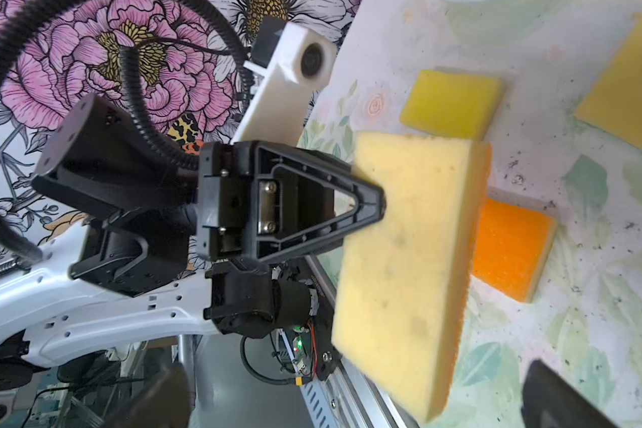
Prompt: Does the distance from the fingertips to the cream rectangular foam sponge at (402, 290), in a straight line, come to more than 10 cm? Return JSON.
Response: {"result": false}

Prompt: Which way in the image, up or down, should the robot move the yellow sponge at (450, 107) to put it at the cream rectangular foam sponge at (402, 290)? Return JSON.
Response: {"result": "down"}

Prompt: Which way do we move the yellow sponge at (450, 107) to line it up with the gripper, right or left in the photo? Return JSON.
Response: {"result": "left"}

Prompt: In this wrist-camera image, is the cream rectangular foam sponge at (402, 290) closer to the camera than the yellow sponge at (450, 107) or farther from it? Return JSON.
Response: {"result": "closer"}

